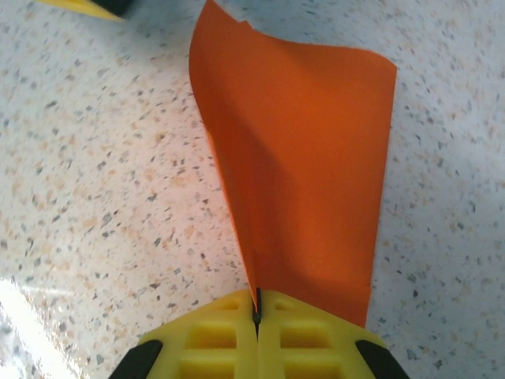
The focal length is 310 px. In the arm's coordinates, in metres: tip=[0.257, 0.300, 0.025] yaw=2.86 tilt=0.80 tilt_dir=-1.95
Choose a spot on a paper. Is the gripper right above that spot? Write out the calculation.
Paper: at (307, 157)
Spot straight below the gripper: (253, 306)
Error right in the image ≈ 0.022 m
Error up in the image ≈ 0.056 m
Image right, in the arm's axes = (cos(yaw), sin(yaw)) = (cos(2.86), sin(2.86)) = (-0.961, 0.278)
Image up, in the arm's axes = (-sin(yaw), cos(yaw)) = (-0.278, -0.961)
Move = error right × image right + error up × image up = 0.022 × (-0.961, 0.278) + 0.056 × (-0.278, -0.961) = (-0.037, -0.048) m
Target = tip + move = (0.257, 0.300) + (-0.037, -0.048) = (0.220, 0.252) m
Length of the move = √((-0.037)² + (-0.048)²) = 0.061 m
Lined up (within 0.02 m)? 0.061 ≥ 0.02, so no
